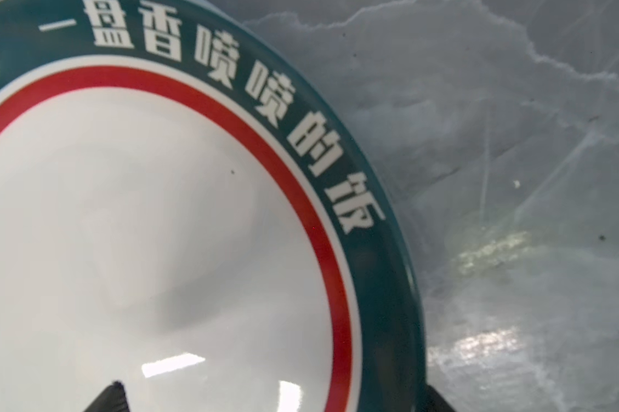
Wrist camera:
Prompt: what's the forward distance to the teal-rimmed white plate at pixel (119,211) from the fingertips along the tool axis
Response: 1.8 inches.

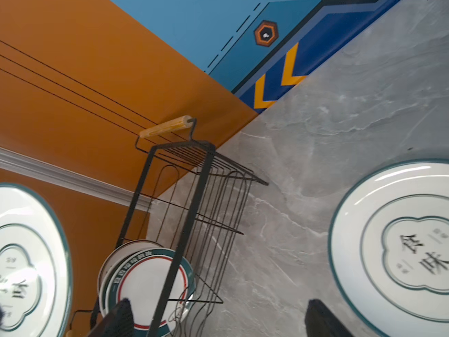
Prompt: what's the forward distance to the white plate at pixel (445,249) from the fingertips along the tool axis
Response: 4.4 inches.

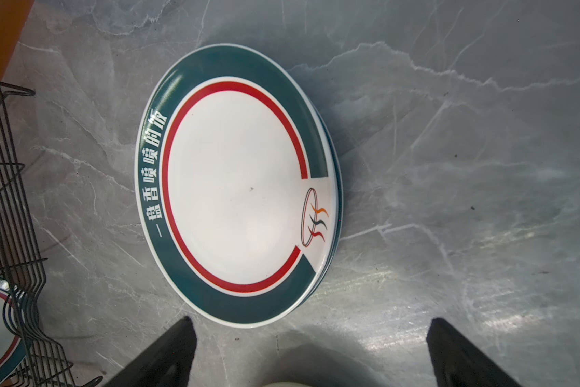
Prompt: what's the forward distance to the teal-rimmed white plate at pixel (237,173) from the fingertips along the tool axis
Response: 4.1 inches.

